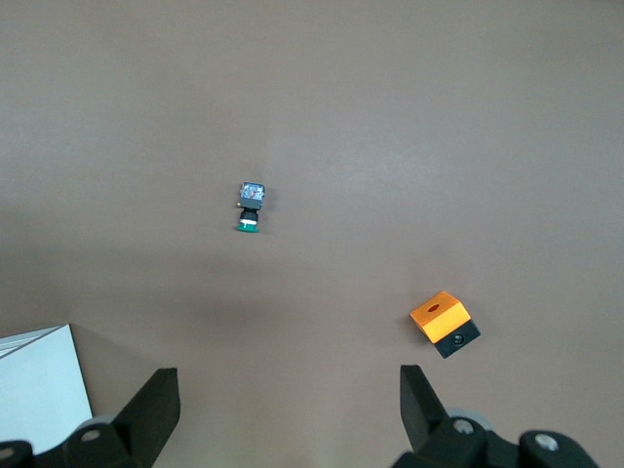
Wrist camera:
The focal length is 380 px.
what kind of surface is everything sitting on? It's a plain, smooth grey-beige surface.
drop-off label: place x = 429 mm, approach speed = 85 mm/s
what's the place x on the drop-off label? The place x is 429 mm.
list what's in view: orange and black block, small dark item with green end, white object, black gripper fingers
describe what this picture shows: A wrist-camera view with two black gripper fingers at the bottom, an orange and black block, a small dark item with a green end, and a white object at the left edge.
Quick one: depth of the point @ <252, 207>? The point @ <252, 207> appears at a camera distance of 60.7 centimetres.
